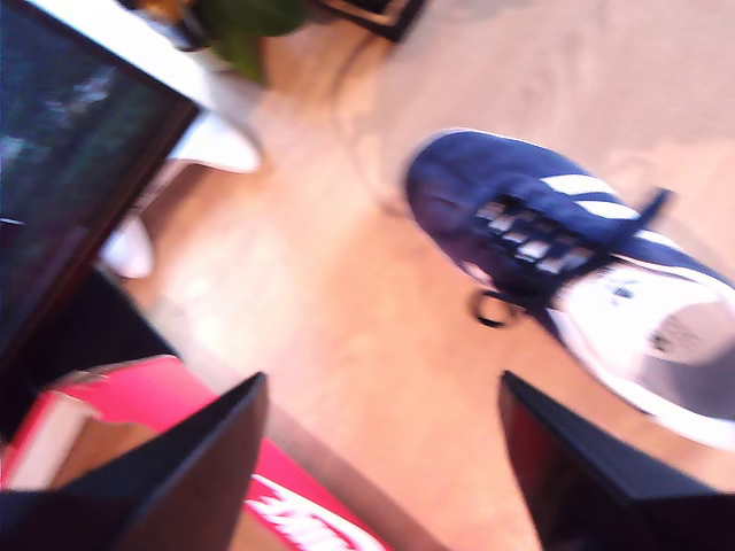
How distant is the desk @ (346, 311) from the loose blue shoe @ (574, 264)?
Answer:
0.18 meters
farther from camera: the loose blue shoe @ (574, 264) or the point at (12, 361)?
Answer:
the point at (12, 361)
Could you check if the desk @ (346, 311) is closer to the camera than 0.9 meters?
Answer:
yes
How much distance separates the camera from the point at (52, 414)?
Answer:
0.33 meters
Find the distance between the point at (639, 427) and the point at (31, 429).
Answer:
0.39 meters
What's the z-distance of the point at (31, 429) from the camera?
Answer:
0.33 meters
